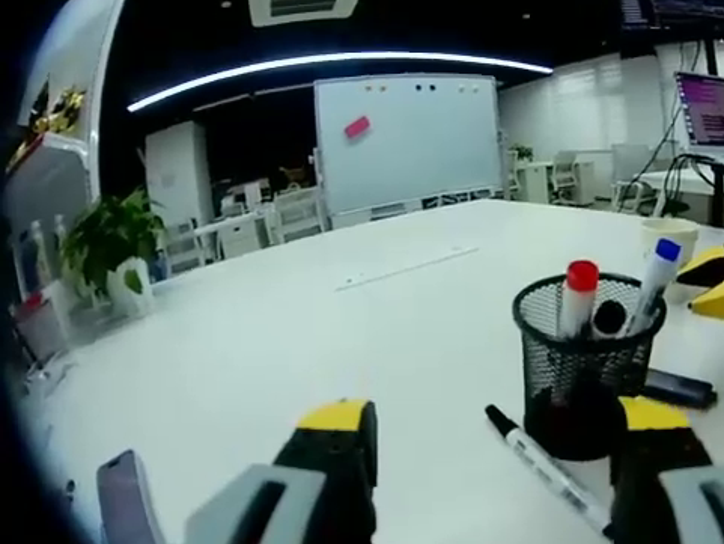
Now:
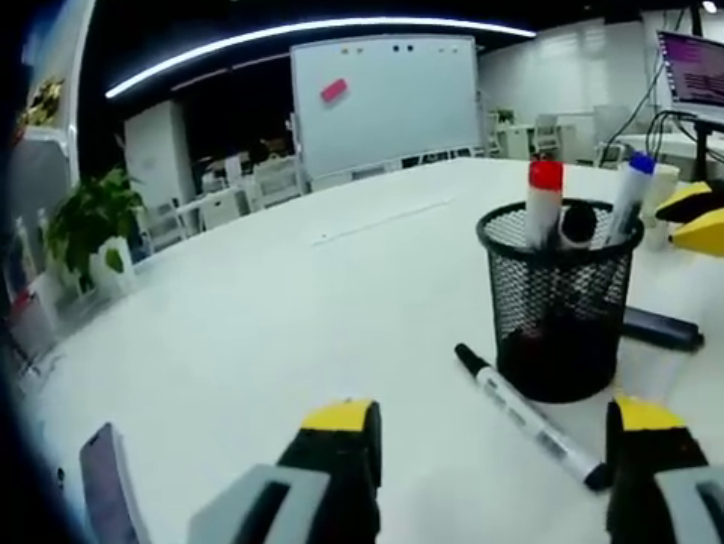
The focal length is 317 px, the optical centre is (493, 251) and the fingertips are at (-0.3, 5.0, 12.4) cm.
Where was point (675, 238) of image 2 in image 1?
[694, 306]
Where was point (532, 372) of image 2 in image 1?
[557, 433]
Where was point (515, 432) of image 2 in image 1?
[542, 489]
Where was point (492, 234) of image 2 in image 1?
[527, 314]
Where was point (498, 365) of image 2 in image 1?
[526, 424]
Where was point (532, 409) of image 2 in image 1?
[557, 468]
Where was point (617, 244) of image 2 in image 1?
[642, 330]
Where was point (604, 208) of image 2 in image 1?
[630, 283]
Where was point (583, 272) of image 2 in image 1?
[610, 353]
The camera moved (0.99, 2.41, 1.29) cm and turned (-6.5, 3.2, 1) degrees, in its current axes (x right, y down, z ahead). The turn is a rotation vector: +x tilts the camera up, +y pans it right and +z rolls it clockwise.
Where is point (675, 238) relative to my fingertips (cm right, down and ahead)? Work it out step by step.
Same point in image 1: (694, 306)
Lens distortion: too large to triangulate
Depth ~ 17.4 cm
Right of the camera ~ 11.3 cm
Down from the camera ~ -0.8 cm
Offset = (right, down, depth) - fingertips = (11.3, -0.8, 17.4) - (-0.3, 5.0, 12.4) = (11.6, -5.8, 5.0) cm
Between the fingers? no
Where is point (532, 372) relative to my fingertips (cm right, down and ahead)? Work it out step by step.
Same point in image 1: (557, 433)
Lens distortion: too large to triangulate
Depth ~ 16.4 cm
Right of the camera ~ 2.1 cm
Down from the camera ~ 6.7 cm
Offset = (right, down, depth) - fingertips = (2.1, 6.7, 16.4) - (-0.3, 5.0, 12.4) = (2.4, 1.7, 4.0) cm
Between the fingers? no
